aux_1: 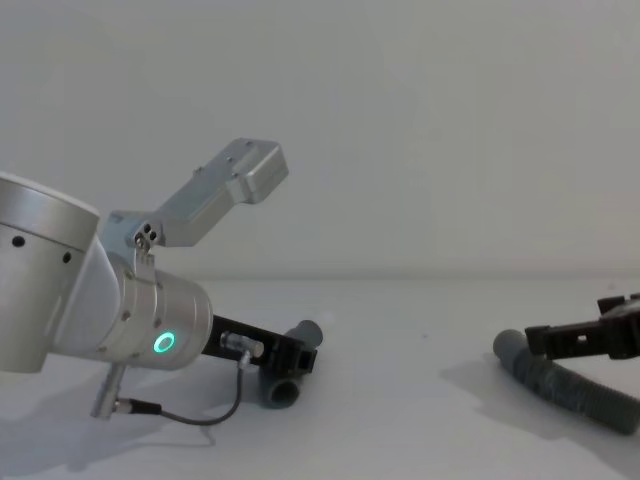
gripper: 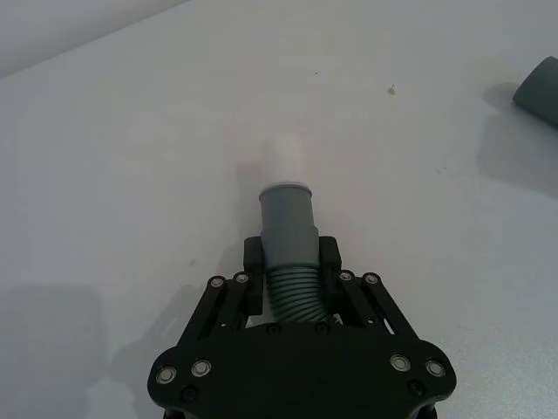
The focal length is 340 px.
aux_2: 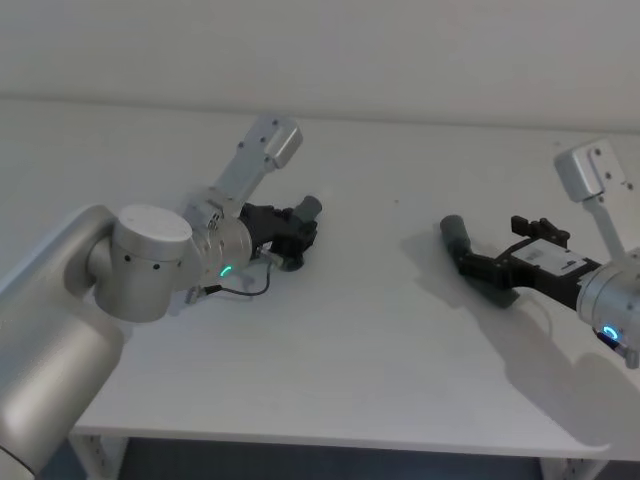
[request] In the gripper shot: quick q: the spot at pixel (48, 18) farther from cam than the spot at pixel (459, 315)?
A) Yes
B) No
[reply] A)
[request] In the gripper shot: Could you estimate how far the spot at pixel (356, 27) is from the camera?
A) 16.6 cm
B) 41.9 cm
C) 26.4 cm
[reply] C)
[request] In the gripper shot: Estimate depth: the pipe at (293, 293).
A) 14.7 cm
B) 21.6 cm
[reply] A)
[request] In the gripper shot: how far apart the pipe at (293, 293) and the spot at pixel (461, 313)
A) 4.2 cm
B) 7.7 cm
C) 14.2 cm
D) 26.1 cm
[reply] B)
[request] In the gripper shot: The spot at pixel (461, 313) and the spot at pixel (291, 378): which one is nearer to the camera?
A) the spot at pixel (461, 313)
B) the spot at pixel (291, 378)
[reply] B)
